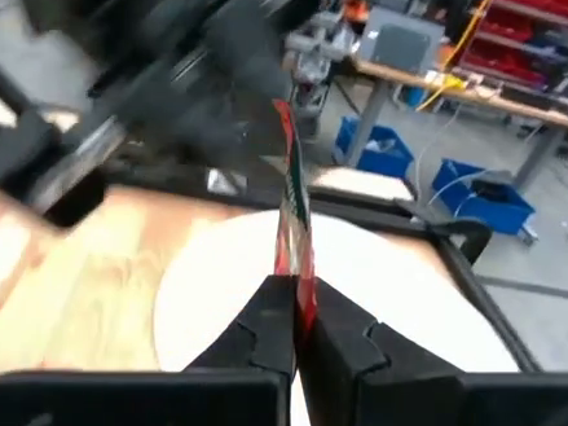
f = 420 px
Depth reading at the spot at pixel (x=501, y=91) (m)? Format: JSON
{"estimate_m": 2.36}
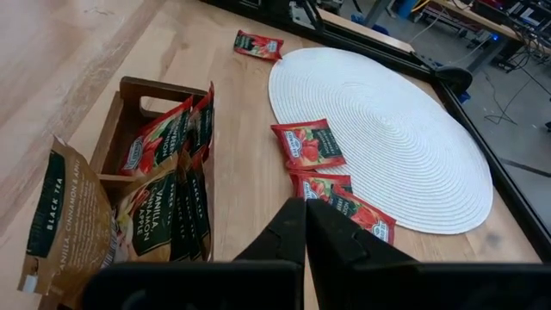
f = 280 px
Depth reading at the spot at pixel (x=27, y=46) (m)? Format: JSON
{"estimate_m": 0.28}
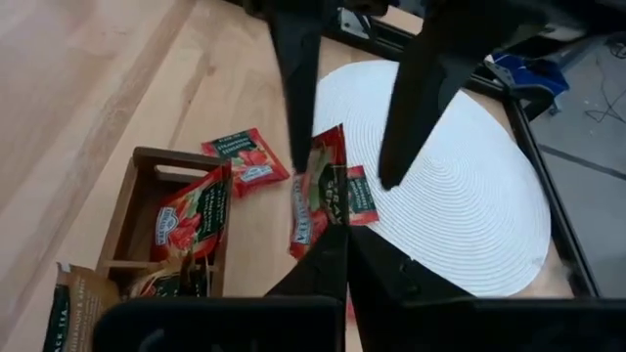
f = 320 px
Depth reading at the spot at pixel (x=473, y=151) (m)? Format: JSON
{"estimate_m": 0.46}
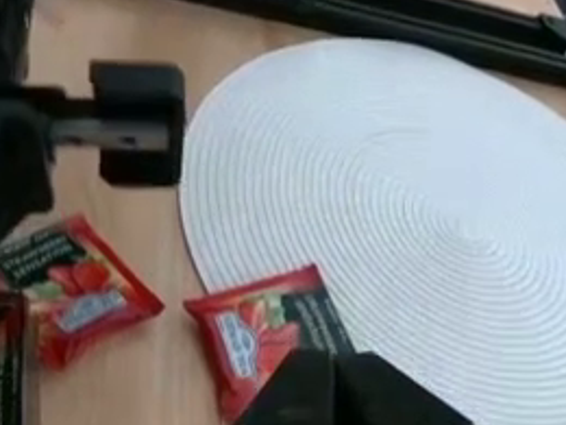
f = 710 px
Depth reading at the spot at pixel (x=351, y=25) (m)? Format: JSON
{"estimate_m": 0.56}
